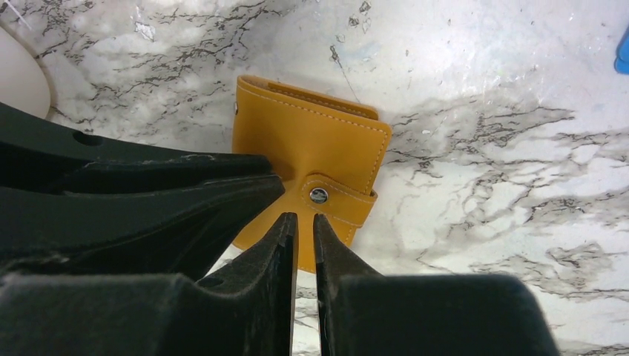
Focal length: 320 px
In this image, how far are the gripper's fingertips from the snap strap seen at (348,203)?
Answer: Around 3.0 centimeters, I'd say.
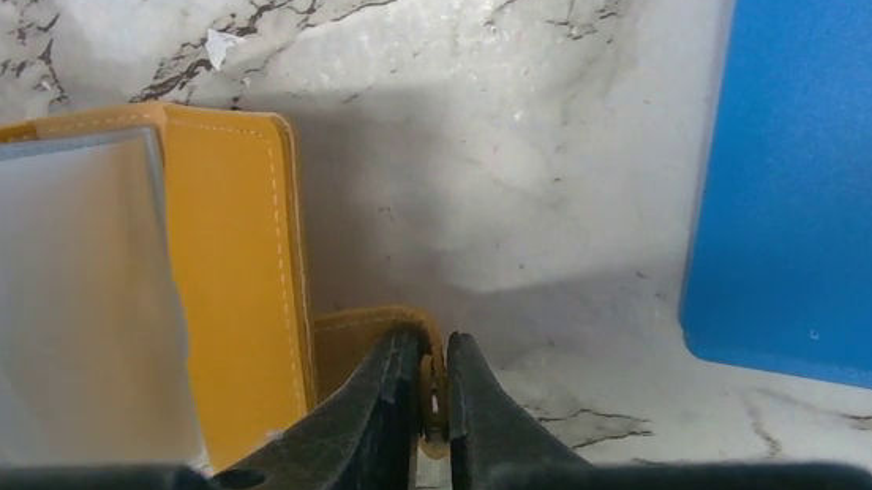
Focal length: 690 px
In this image, how far are the gripper's fingertips from the pockets seen at (21,288)?
Answer: Around 9.1 centimeters, I'd say.
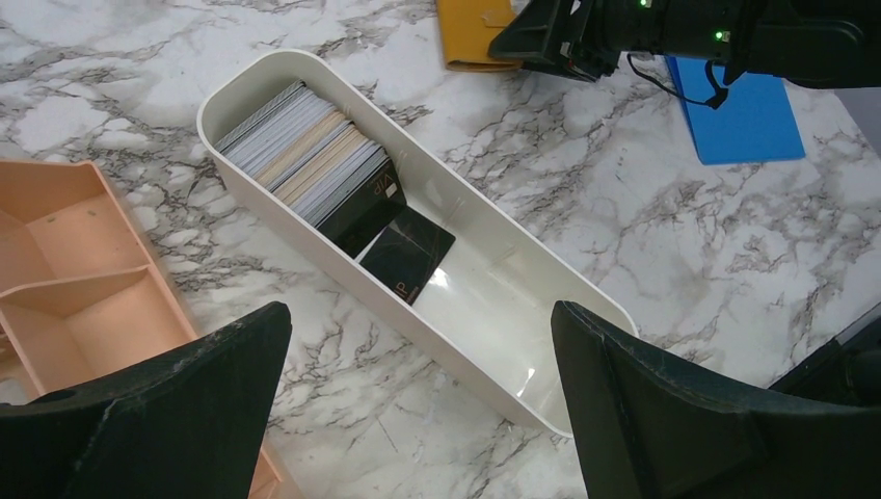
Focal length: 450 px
In this image, how far are the gripper's fingertips from the white tray seen at (488,292)?
Answer: Around 24.0 centimeters, I'd say.
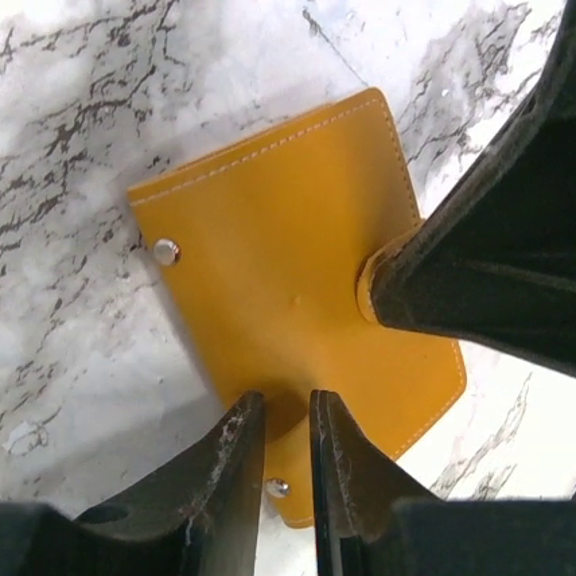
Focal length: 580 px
In this image, how far are the gripper's fingertips from the snap button seen at (166,250)?
Answer: Around 4.9 centimeters, I'd say.
